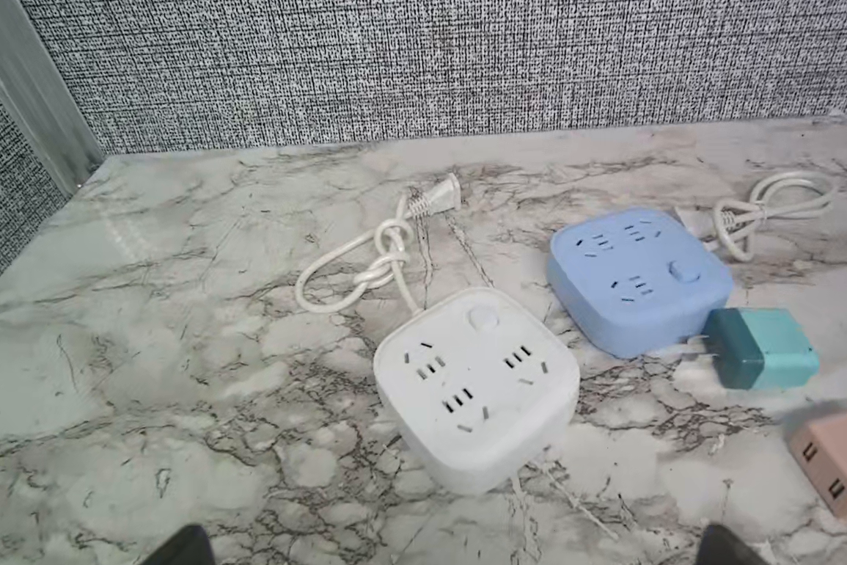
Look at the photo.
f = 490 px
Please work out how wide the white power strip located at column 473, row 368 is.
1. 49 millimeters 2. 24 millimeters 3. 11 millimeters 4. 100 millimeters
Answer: 4.
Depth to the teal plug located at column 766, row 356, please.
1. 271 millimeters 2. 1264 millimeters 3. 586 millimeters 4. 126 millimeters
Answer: 1.
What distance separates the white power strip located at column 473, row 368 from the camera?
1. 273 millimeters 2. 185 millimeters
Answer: 1.
